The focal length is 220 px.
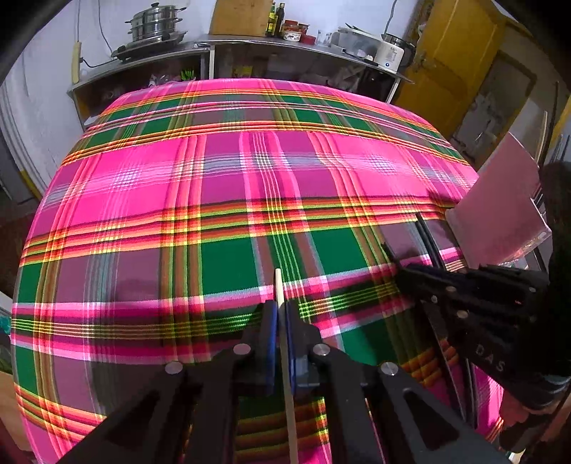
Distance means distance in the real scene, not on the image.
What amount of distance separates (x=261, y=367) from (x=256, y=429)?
0.192 ft

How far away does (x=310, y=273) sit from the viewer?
14.4 centimetres

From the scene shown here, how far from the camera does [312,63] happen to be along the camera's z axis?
3.295ft

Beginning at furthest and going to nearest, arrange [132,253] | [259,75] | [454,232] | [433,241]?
[259,75] > [454,232] > [433,241] > [132,253]

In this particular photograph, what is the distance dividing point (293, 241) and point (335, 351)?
0.296 ft

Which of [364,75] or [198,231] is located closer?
[198,231]

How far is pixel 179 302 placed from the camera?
0.119m

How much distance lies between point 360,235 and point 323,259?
0.043 m

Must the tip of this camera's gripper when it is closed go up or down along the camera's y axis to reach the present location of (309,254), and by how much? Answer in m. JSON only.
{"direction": "up", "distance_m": 0.031}

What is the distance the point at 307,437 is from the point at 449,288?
0.127 m

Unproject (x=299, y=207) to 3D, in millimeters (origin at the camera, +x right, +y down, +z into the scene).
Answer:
(13, -34, 171)

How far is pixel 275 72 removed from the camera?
1021 mm

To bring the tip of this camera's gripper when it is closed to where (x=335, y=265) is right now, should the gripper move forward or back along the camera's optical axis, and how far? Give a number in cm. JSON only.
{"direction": "forward", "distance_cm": 2.1}

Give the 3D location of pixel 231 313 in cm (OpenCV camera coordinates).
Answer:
(-3.0, 3.7, 12.3)

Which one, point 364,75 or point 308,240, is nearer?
point 308,240

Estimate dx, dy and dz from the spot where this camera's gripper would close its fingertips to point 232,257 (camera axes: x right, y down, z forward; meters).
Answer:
(-0.033, -0.030, 0.010)

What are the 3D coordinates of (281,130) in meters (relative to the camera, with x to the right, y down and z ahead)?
(-0.003, -0.138, 0.226)

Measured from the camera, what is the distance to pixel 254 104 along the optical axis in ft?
0.850

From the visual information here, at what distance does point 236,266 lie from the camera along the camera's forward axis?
0.138m

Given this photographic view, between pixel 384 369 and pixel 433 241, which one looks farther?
pixel 433 241

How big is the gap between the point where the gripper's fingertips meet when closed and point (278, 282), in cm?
1.6

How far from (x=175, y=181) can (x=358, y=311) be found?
0.174 m

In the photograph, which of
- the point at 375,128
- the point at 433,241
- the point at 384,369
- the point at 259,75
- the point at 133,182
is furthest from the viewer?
the point at 259,75

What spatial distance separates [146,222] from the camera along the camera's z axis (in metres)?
0.140

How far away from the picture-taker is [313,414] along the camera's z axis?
0.329ft

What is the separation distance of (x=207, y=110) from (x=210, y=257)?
0.716 feet

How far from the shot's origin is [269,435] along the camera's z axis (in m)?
0.090
